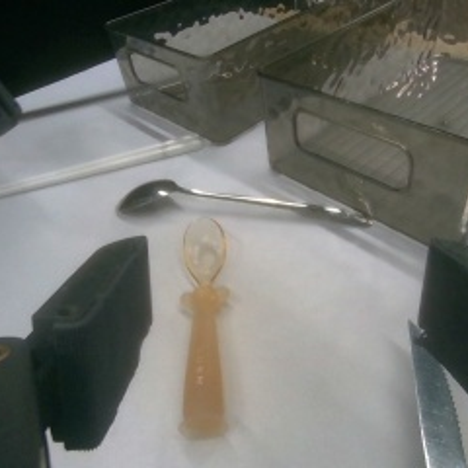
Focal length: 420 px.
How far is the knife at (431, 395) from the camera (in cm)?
17.1
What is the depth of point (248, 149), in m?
0.351
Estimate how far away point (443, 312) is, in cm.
9.3
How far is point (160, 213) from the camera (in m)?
0.304
